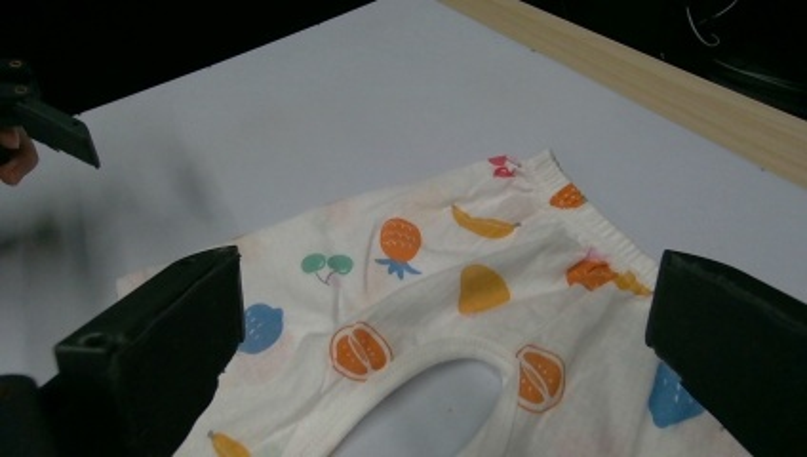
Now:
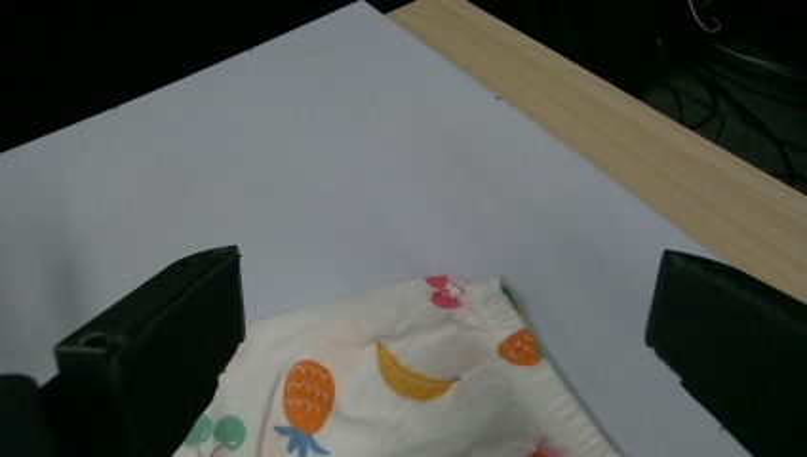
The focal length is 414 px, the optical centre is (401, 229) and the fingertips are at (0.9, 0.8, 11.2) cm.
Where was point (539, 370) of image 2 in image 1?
[584, 209]
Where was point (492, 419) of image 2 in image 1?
[549, 242]
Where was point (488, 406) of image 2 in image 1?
[544, 236]
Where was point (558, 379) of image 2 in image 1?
[599, 212]
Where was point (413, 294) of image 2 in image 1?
[479, 171]
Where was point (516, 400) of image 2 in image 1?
[567, 229]
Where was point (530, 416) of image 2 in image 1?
[579, 237]
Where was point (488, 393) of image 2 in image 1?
[543, 229]
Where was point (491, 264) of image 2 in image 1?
[539, 144]
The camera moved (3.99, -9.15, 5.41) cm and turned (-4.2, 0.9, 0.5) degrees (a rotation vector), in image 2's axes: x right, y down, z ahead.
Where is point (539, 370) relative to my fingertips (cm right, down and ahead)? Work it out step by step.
In image 1: (584, 209)
Lens distortion: small
With the camera's turn undone = (584, 209) rotated by (4.2, -0.9, -0.5) degrees = (577, 177)
Disparity in y = 177 − 370 = -193 px
Pixels from centre = 177 − 229 = -52 px
Depth = (focal length × move down − pixels from centre × move ahead) ÷ disparity = (414 × (-9.15) − (-52) × 5.41) ÷ (-193) = (-3788.1 − (-281.32)) ÷ (-193) = -3506.78 ÷ (-193) = 18.2 cm
Right of the camera = (x − centre x) × depth ÷ focal length = (539 − 401) × 18.2 ÷ 414 = 6.1 cm
Down from the camera = (y − centre y) × depth ÷ focal length = (370 − 229) × 18.2 ÷ 414 = 6.2 cm
From the fingertips = (right, down, depth) − fingertips = (6.1, 6.2, 18.2) − (0.9, 0.8, 11.2) = (5.2, 5.4, 7.0) cm
Between the fingers? no
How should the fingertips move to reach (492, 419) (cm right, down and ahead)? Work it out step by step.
In image 1: (549, 242)
Lens distortion: small
With the camera's turn undone = (549, 242) rotated by (4.2, -0.9, -0.5) degrees = (542, 210)
Disparity in y = 210 − 419 = -209 px
Pixels from centre = 210 − 229 = -19 px
Depth = (focal length × move down − pixels from centre × move ahead) ÷ disparity = (414 × (-9.15) − (-19) × 5.41) ÷ (-209) = (-3788.1 − (-102.79)) ÷ (-209) = -3685.31 ÷ (-209) = 17.6 cm
Right of the camera = (x − centre x) × depth ÷ focal length = (492 − 401) × 17.6 ÷ 414 = 3.9 cm
Down from the camera = (y − centre y) × depth ÷ focal length = (419 − 229) × 17.6 ÷ 414 = 8.1 cm
From the fingertips = (right, down, depth) − fingertips = (3.9, 8.1, 17.6) − (0.9, 0.8, 11.2) = (3.0, 7.3, 6.4) cm
Between the fingers? no
